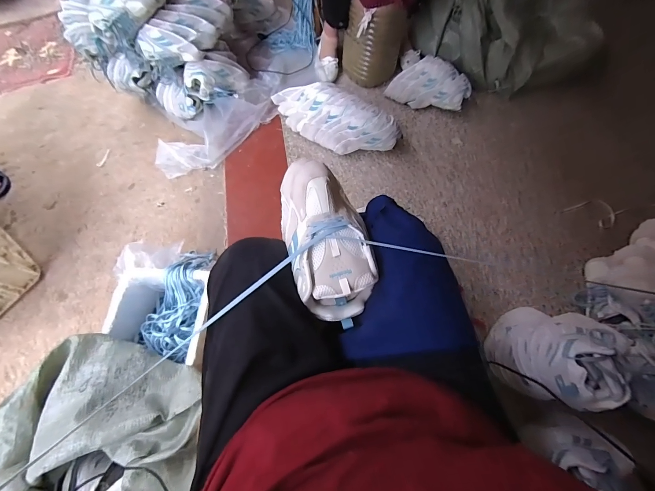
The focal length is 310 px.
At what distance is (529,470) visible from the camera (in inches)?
8.68

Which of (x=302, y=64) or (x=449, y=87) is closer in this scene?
(x=449, y=87)

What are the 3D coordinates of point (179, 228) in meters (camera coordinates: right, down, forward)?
(-0.482, -0.055, 1.000)

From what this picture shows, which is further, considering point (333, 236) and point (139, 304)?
point (139, 304)

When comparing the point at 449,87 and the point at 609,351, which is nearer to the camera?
the point at 609,351

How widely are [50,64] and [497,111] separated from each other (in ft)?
6.467

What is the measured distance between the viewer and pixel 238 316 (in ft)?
1.344

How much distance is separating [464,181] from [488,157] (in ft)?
0.493

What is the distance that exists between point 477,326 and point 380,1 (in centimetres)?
103.7

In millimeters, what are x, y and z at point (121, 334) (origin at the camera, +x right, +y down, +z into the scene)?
(-498, 215, 743)

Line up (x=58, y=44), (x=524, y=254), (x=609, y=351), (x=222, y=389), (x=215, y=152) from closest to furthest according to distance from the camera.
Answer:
(x=222, y=389), (x=609, y=351), (x=524, y=254), (x=215, y=152), (x=58, y=44)

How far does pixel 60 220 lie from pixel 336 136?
986 millimetres

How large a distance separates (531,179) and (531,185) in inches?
1.04

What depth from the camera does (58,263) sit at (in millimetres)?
987

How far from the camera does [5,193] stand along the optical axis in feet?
3.654

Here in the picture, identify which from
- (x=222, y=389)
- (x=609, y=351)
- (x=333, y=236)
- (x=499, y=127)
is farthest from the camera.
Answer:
(x=499, y=127)

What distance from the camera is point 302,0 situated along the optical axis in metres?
1.179

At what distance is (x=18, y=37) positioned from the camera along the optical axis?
144.9 cm

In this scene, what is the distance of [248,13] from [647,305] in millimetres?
1679

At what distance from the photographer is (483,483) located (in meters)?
0.212

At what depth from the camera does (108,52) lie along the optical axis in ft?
3.314

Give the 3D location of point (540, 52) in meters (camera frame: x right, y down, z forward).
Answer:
(0.789, -0.714, 1.135)

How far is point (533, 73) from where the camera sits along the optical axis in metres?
1.173
